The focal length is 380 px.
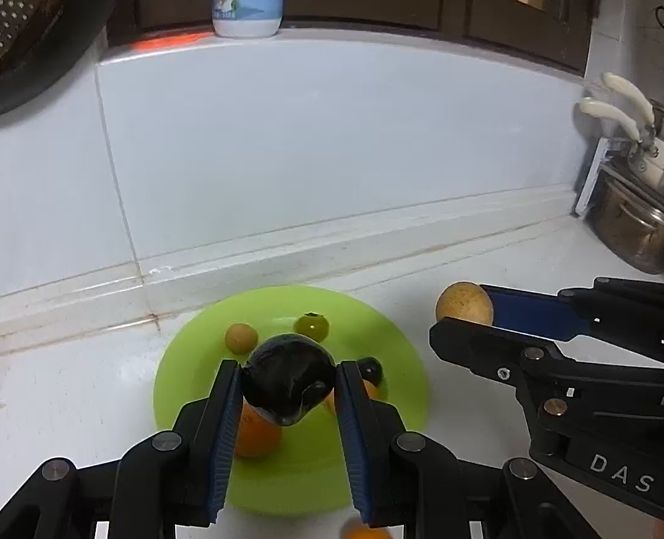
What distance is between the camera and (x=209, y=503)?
0.204 ft

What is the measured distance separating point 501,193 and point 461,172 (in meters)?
0.10

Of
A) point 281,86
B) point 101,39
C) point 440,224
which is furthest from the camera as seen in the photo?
point 440,224

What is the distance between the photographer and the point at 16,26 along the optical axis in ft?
0.42

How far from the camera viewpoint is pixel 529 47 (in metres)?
0.44

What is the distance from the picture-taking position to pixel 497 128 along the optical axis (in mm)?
420

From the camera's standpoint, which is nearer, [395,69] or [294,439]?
[294,439]

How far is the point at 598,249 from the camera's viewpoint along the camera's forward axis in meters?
0.53

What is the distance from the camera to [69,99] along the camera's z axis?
0.21m

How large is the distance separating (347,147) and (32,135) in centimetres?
27.8

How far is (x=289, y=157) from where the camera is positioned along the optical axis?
0.33 meters

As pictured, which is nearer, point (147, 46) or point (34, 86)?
point (34, 86)

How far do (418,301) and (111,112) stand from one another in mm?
343

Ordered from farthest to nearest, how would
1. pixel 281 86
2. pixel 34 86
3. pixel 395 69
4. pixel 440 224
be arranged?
pixel 440 224
pixel 395 69
pixel 281 86
pixel 34 86

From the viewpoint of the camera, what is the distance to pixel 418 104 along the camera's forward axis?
1.152 ft

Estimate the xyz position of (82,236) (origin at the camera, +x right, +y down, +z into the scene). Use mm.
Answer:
(-215, -30, 275)

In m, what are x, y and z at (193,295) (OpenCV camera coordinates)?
(-0.135, 0.026, 0.352)

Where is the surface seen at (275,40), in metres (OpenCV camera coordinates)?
(-0.040, -0.182, 0.258)

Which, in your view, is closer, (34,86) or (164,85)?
(34,86)

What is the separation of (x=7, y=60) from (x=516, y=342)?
1.000 feet

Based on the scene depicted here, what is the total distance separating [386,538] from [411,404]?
11.0 cm

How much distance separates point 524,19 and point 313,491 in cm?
62.1

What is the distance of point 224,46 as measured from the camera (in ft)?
0.79
